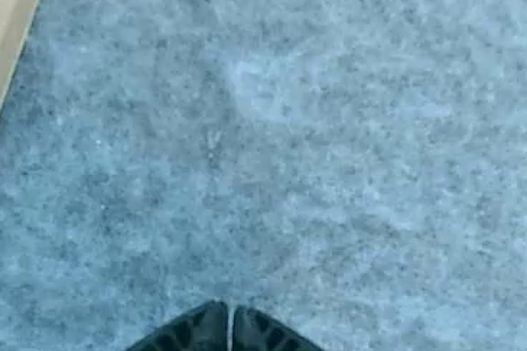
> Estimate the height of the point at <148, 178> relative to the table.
It's 0.0 centimetres up.
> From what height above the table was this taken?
The camera is at 13.7 centimetres.
